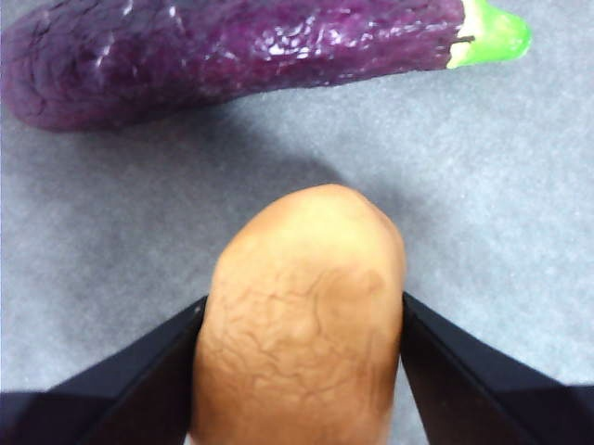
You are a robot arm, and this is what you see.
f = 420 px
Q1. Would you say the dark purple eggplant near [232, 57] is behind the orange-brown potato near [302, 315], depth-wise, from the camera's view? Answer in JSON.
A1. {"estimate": true}

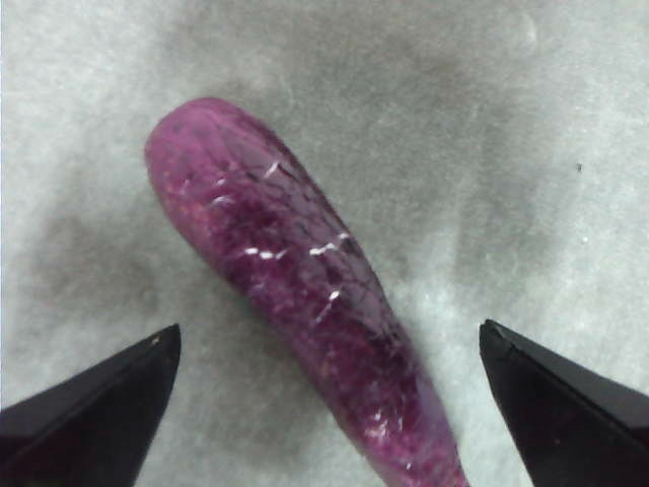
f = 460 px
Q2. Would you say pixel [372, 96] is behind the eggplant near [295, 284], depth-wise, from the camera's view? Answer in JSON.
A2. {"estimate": true}

